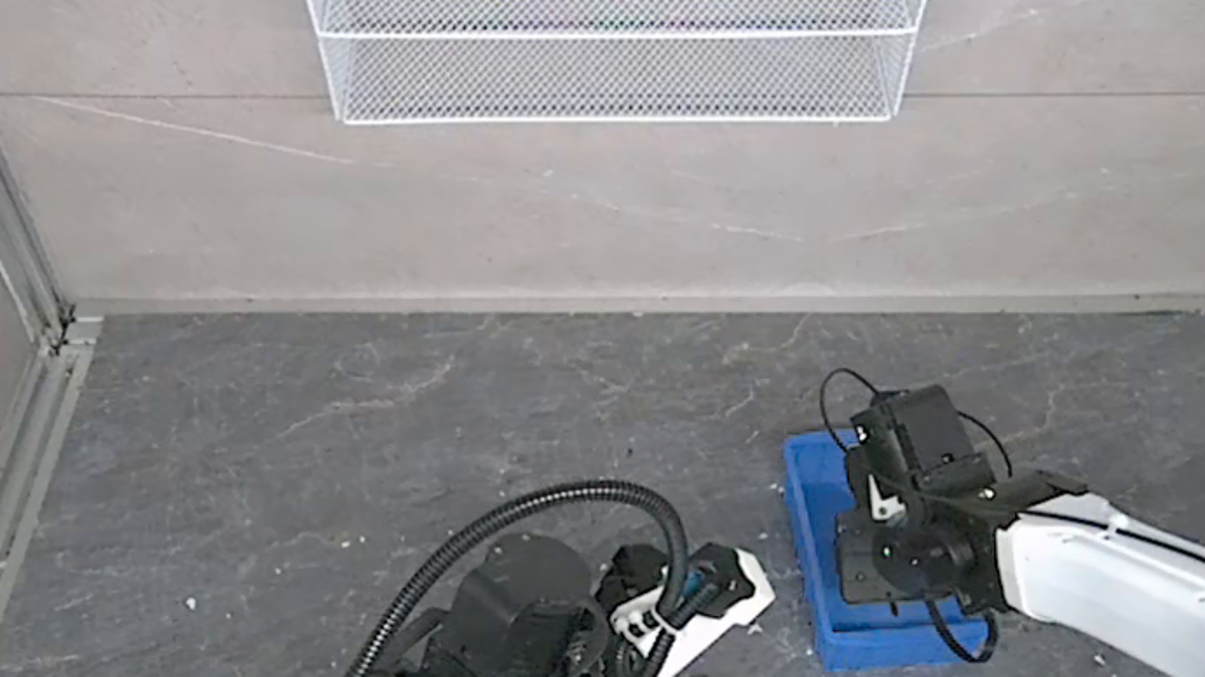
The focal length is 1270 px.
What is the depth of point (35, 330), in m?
1.257
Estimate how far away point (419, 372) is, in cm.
119.2
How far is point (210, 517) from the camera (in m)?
1.086
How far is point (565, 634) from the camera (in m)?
0.655
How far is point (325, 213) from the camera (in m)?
1.188
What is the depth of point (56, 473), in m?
1.118
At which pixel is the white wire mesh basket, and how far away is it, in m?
(701, 23), 0.901 m
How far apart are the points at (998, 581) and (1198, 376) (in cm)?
61.2
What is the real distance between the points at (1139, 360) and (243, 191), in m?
0.851
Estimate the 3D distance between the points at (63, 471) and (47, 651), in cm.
18.2
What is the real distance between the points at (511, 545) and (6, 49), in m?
0.705
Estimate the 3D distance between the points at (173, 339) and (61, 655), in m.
0.339
